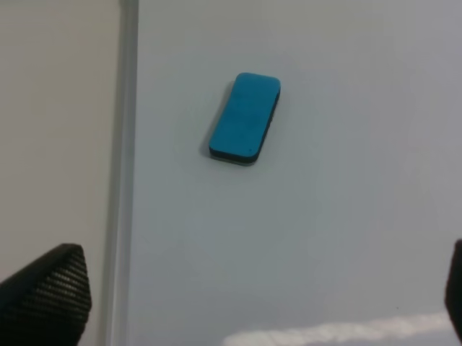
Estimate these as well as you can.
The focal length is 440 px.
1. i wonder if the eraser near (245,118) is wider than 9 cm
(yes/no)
no
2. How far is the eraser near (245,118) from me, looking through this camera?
about 40.7 cm
